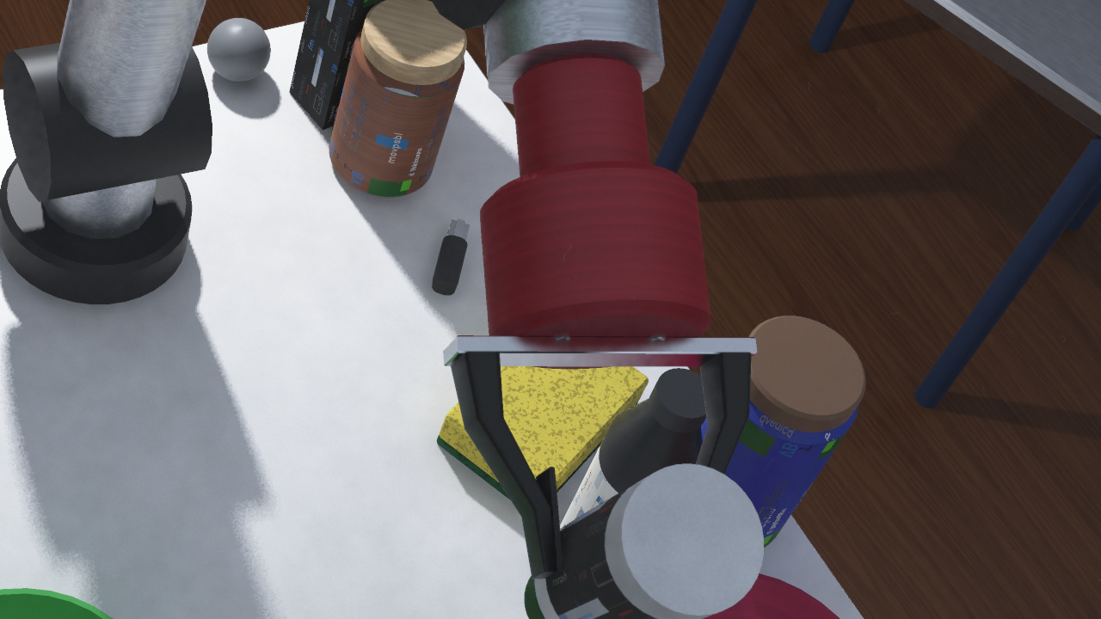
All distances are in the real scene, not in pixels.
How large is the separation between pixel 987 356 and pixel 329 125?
3.743 feet

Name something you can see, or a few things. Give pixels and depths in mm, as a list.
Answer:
- ball (238, 49): 1181 mm
- plug (451, 258): 1149 mm

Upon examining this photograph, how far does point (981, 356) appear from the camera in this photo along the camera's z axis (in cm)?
213.7

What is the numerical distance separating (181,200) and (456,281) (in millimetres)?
169

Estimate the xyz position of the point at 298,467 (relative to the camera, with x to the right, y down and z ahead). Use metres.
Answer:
(-0.139, 0.087, 1.048)

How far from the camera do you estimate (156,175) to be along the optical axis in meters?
1.028

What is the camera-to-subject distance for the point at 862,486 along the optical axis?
1.980 m

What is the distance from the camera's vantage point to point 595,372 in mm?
1105

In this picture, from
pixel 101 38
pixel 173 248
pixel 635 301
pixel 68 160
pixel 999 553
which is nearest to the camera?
pixel 635 301

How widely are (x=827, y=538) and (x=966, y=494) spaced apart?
0.183 metres

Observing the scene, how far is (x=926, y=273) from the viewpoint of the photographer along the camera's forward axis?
219.5 centimetres

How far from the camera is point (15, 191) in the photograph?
106.9 centimetres

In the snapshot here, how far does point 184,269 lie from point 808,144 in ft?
4.232

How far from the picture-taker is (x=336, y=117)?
3.822 ft

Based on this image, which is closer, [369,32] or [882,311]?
[369,32]

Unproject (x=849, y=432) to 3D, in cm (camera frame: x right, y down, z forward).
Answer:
(31.7, 13.1, 202.0)

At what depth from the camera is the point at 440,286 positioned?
1142 millimetres

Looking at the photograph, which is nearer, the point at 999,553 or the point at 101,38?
the point at 101,38
